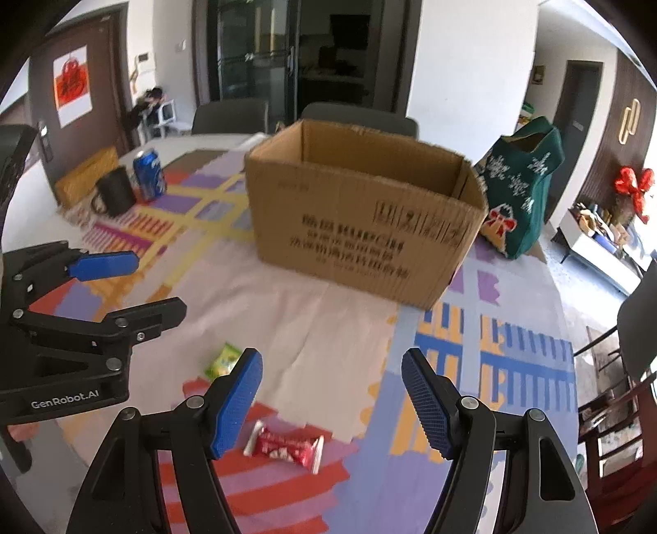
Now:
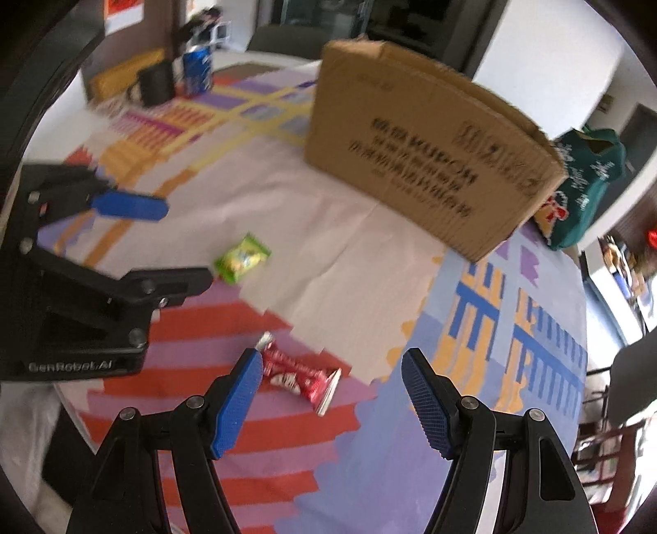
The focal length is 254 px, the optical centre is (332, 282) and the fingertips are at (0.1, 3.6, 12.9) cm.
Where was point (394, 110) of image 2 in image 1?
[316, 206]
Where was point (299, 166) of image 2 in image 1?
[256, 265]
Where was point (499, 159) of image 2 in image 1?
[417, 224]
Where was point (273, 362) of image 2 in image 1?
[267, 442]
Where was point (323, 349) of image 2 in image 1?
[306, 423]
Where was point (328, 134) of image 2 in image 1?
[270, 235]
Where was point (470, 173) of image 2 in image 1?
[397, 242]
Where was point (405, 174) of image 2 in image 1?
[343, 256]
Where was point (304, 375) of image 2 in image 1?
[293, 447]
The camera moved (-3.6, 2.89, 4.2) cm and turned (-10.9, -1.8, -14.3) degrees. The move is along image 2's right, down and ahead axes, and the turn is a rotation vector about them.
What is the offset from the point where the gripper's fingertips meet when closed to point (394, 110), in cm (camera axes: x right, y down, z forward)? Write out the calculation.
Match in image 1: (316, 206)
Lens distortion: too large to triangulate
Depth by eye ≈ 16.9 cm
Right of the camera ≈ 5.1 cm
Down from the camera ≈ -14.2 cm
From the fingertips = (right, down, depth) - fingertips = (5.1, -14.2, 16.9) - (0.1, 3.6, 12.9) = (5.0, -17.8, 4.0) cm
If I closed now, would that point be between the fingertips? no
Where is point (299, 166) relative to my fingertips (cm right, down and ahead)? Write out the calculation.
Match in image 1: (256, 265)
Lens distortion: too large to triangulate
Depth by eye ≈ 27.1 cm
Right of the camera ≈ -3.8 cm
Down from the camera ≈ -13.6 cm
From the fingertips = (right, down, depth) - fingertips = (-3.8, -13.6, 27.1) - (0.1, 3.6, 12.9) = (-3.9, -17.2, 14.2) cm
If I closed now, would that point be between the fingertips? no
